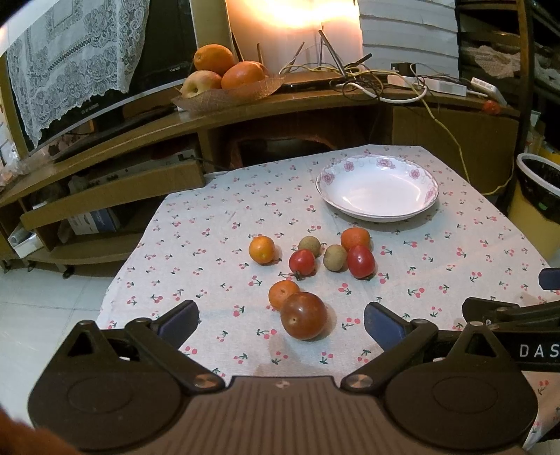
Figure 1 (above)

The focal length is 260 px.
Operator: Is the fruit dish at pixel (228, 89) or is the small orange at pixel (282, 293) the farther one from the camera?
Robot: Seen from the camera, of the fruit dish at pixel (228, 89) and the small orange at pixel (282, 293) the further one is the fruit dish.
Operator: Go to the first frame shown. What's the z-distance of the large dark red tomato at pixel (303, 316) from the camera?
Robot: From the look of it, the large dark red tomato at pixel (303, 316) is 20.5cm from the camera.
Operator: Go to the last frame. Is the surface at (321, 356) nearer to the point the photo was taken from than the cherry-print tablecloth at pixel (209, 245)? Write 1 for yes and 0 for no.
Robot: 1
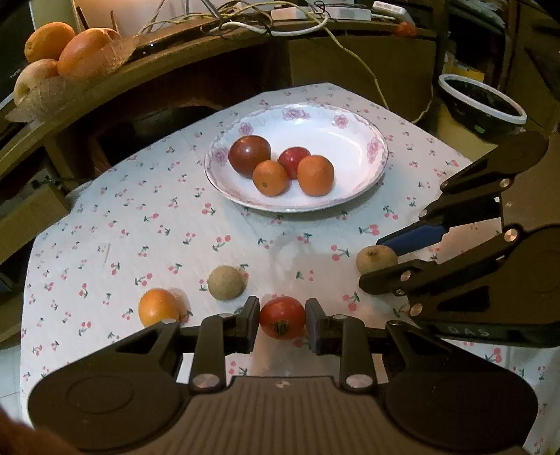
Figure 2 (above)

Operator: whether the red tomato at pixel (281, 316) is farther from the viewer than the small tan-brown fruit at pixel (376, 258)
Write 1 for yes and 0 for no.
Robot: 0
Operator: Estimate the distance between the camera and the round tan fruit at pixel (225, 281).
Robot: The distance between the lens and the round tan fruit at pixel (225, 281) is 18.0cm.
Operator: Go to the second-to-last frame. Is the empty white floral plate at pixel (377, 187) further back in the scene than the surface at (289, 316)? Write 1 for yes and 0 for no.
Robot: 1
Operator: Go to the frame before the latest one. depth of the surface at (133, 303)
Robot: The surface at (133, 303) appears at a camera distance of 27.5cm.
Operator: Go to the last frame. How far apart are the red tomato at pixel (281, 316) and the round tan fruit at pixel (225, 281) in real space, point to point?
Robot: Measured point to point, the red tomato at pixel (281, 316) and the round tan fruit at pixel (225, 281) are 5.8cm apart.
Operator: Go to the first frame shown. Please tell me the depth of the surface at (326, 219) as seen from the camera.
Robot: The z-distance from the camera to the surface at (326, 219) is 35.3cm.
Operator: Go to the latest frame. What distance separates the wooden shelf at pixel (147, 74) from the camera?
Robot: The camera's distance to the wooden shelf at pixel (147, 74) comes out to 25.6cm.
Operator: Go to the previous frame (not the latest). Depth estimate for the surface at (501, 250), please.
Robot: From the look of it, the surface at (501, 250) is 24.6cm from the camera.
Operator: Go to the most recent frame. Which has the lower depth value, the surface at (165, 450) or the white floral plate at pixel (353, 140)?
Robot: Looking at the surface at (165, 450) and the white floral plate at pixel (353, 140), the camera sits closer to the surface at (165, 450).
